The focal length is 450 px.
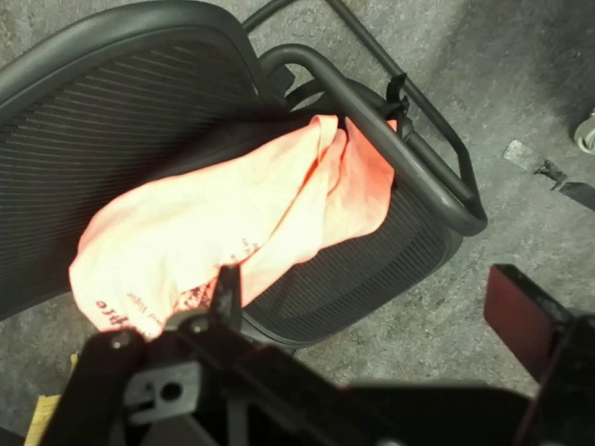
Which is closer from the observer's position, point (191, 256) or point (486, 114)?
point (191, 256)

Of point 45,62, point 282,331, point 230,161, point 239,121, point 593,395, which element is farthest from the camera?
point 282,331

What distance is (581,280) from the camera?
1291mm

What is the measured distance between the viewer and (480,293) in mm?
1350

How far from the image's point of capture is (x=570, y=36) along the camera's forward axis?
41.20 inches

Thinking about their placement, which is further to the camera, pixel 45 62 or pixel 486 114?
pixel 486 114

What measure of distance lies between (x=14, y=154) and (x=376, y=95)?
0.520 metres

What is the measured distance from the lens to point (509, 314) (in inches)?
5.86

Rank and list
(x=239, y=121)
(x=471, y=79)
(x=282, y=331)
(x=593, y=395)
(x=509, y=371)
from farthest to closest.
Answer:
1. (x=509, y=371)
2. (x=471, y=79)
3. (x=282, y=331)
4. (x=239, y=121)
5. (x=593, y=395)

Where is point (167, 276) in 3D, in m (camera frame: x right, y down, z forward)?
(-0.131, 0.054, 0.448)

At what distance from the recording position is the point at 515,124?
1.139m

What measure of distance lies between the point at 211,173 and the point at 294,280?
1.843 feet

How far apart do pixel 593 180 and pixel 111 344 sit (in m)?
1.327

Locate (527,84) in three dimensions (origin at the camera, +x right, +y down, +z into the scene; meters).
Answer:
(0.535, -0.324, 1.098)

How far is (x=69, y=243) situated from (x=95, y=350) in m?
0.499

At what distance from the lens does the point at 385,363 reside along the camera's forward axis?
1.516 metres

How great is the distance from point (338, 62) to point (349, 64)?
0.092 ft

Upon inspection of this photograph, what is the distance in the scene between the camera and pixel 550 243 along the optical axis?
1.257 metres

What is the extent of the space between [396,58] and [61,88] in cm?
95.1

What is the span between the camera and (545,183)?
119.0cm

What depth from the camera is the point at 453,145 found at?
113.0cm

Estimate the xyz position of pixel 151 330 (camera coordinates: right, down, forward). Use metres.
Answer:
(-0.159, 0.117, 0.487)

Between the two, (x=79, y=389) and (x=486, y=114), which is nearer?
(x=79, y=389)
